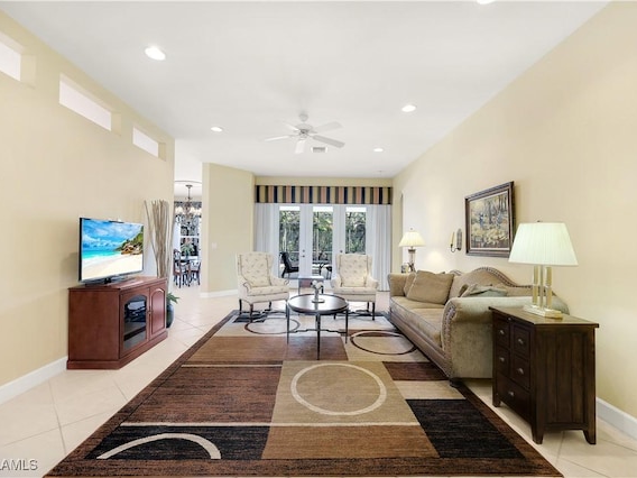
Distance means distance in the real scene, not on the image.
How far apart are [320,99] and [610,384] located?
3.66 metres

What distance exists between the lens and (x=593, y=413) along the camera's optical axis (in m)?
1.91

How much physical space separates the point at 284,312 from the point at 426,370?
2.90 metres

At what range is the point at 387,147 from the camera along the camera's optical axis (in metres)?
5.39

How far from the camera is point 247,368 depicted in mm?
2998

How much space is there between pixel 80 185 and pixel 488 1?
390 cm

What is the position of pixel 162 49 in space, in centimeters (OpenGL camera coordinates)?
(-138, 167, -267)

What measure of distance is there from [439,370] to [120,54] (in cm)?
427

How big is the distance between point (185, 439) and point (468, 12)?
3.52m

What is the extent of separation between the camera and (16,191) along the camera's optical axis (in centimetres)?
242

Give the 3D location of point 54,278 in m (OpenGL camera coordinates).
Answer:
(-2.45, -0.37, -2.79)

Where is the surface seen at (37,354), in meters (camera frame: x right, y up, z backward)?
(-2.45, -1.00, -2.63)

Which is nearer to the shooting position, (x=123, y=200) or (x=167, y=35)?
(x=167, y=35)

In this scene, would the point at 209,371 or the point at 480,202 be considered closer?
the point at 209,371

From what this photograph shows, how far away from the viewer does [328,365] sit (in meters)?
3.08

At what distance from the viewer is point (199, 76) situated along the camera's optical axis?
10.2 feet

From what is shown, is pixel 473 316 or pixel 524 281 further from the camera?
pixel 524 281

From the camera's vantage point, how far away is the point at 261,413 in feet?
7.27

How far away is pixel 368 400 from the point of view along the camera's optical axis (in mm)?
2414

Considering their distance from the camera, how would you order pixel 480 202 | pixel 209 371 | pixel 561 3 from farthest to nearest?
pixel 480 202
pixel 209 371
pixel 561 3

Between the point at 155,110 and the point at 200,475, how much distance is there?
4063 mm

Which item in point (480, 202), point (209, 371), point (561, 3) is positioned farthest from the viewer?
point (480, 202)

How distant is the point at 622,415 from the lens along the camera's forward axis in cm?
205
